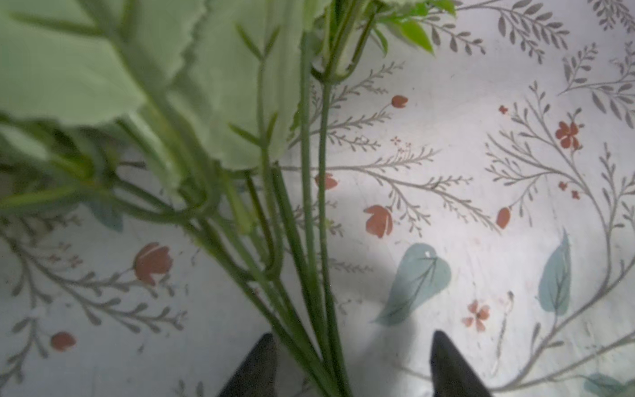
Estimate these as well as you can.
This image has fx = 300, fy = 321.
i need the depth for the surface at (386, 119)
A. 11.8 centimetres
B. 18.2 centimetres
A. 11.8 centimetres
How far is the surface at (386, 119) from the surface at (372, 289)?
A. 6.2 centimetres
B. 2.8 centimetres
A. 6.2 centimetres
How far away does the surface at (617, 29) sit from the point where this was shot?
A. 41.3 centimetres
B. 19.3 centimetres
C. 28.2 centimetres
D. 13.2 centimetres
D. 13.2 centimetres
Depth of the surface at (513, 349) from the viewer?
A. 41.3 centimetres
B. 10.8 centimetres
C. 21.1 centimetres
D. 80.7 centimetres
B. 10.8 centimetres
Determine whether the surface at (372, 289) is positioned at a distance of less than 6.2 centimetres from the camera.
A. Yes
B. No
B. No
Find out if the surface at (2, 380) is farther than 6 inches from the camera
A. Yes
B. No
B. No
